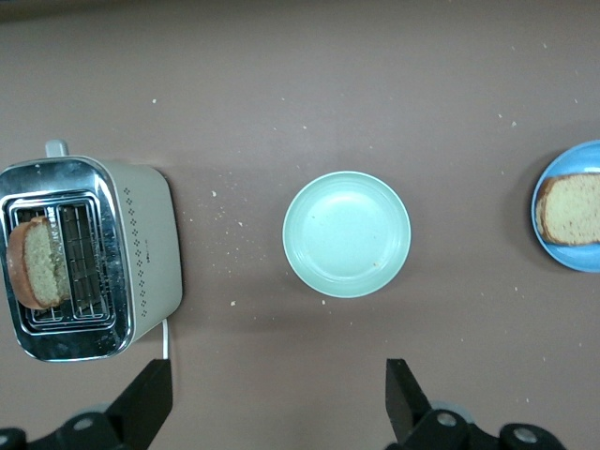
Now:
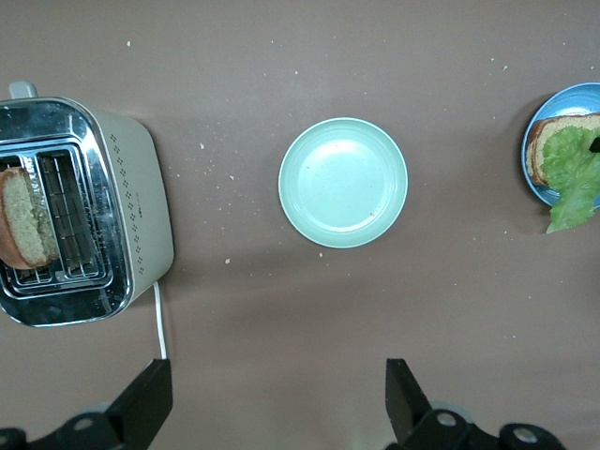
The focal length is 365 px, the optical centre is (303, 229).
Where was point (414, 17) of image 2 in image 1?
[420, 76]
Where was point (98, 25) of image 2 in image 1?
[129, 85]
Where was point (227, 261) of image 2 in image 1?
[232, 303]
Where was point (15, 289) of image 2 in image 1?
[31, 325]
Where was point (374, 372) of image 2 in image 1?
[375, 425]
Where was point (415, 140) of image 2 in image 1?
[421, 193]
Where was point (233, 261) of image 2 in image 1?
[238, 303]
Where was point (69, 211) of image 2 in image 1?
[85, 255]
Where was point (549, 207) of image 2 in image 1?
[561, 265]
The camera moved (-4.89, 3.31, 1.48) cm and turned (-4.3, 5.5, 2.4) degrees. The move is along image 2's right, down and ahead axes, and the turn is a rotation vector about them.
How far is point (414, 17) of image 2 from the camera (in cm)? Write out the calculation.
In image 1: (420, 76)
Lens distortion: small
Corrected for the turn = (420, 76) rotated by (4.3, -5.5, -2.4) degrees = (379, 43)
Disparity in x = 379 - 414 = -35 px
Pixels from centre = 379 - 303 = 76 px
Depth = (focal length * move right - pixels from centre * move ahead) / disparity = (365 * (-4.89) - 76 * 1.48) / (-35) = (-1784.85 - 112.48) / (-35) = -1897.33 / (-35) = 54.2 cm
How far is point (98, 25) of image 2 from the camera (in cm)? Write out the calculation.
In image 1: (129, 85)
Lens distortion: small
Corrected for the turn = (129, 85) rotated by (4.3, -5.5, -2.4) degrees = (70, 52)
Disparity in x = 70 - 98 = -28 px
Pixels from centre = 70 - 303 = -233 px
Depth = (focal length * move right - pixels from centre * move ahead) / disparity = (365 * (-4.89) - (-233) * 1.48) / (-28) = (-1784.85 - (-344.84)) / (-28) = -1440.01 / (-28) = 51.4 cm
